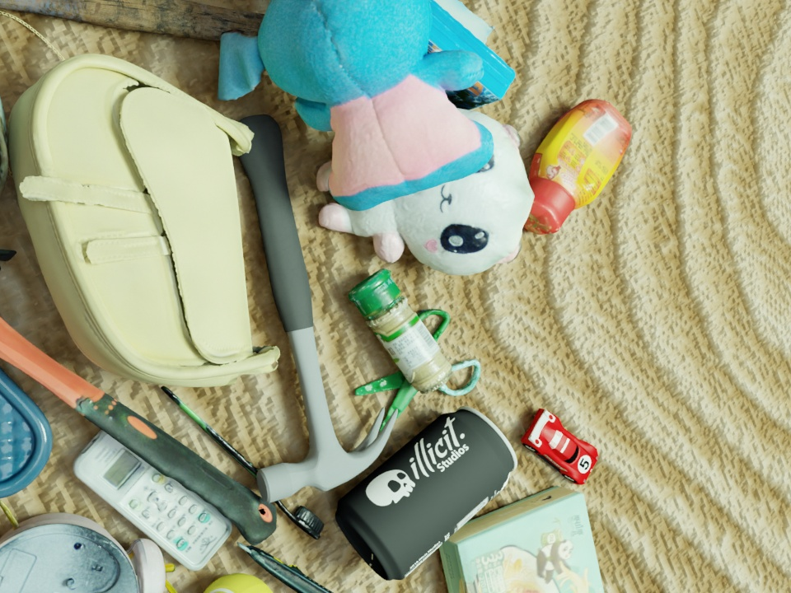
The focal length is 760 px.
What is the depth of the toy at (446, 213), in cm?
63.9
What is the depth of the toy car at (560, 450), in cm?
71.8
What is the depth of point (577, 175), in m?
0.69
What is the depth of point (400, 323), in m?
0.62
